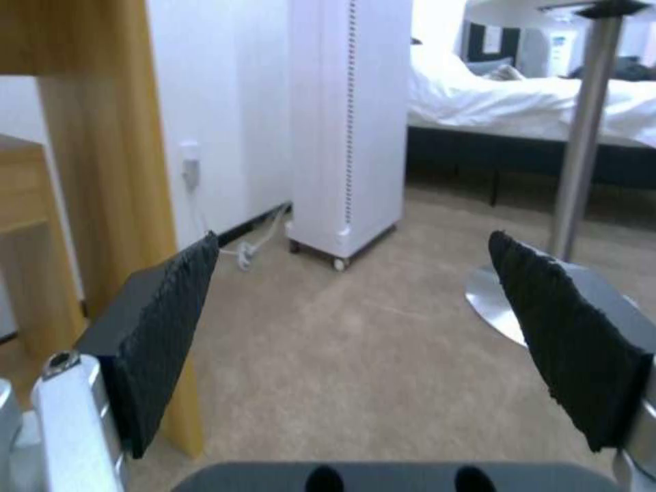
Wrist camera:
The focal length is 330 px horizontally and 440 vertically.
What's the camera depth reading for the spot at x=253, y=143? Use a full sentence. -> The spot at x=253, y=143 is at a depth of 1.47 m.
Estimate the camera's range to the spot at x=303, y=311. Use a full sentence. -> The scene depth at the spot at x=303, y=311 is 1.03 m.
camera to the spot at x=430, y=121 distance pls
Use a full sentence. -> The distance from the camera to the spot at x=430, y=121 is 1.88 m.
Depth to the spot at x=638, y=103, please. Use a full sentence. -> The range from the camera to the spot at x=638, y=103 is 1.41 m.
